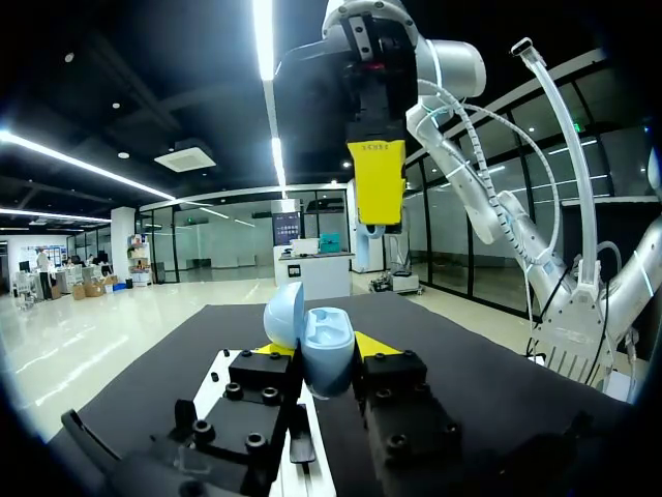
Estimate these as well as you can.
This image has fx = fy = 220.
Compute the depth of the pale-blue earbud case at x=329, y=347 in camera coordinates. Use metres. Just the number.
0.090
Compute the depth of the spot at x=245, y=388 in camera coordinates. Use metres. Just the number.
0.065
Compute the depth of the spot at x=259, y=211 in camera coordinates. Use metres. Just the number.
4.917
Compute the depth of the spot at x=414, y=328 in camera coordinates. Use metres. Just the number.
0.428
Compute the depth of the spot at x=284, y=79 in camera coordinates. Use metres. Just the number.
1.914
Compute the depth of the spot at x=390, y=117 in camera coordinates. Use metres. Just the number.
0.089
